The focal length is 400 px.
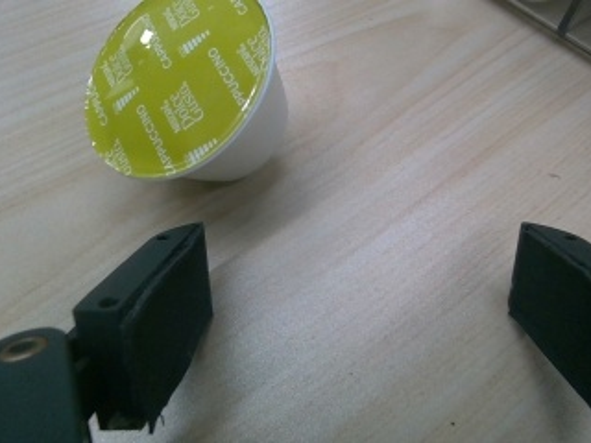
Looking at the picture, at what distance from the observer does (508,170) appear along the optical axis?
0.406 feet

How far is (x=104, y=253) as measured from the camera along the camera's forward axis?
0.118 meters

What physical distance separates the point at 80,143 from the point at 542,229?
0.139 m

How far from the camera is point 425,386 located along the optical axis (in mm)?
95

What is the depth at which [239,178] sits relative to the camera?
0.119 metres

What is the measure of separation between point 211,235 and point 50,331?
58 millimetres

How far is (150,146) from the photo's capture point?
0.100m

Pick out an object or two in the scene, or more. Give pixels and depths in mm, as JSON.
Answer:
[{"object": "capsule", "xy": [183, 87], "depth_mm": 100}]

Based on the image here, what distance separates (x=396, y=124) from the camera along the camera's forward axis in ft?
0.444

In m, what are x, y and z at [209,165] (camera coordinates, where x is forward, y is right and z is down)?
(0.097, -0.020, -0.013)

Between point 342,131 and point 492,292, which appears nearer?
point 492,292

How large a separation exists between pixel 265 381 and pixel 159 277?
4.3cm

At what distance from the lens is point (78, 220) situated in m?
0.123

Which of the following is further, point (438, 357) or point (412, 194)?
point (412, 194)

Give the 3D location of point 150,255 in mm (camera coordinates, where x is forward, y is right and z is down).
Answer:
(78, -27, 6)

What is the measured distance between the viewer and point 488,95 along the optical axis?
140 mm

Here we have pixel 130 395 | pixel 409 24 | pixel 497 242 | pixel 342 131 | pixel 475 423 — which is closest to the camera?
pixel 130 395

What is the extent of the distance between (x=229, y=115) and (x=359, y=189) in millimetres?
48
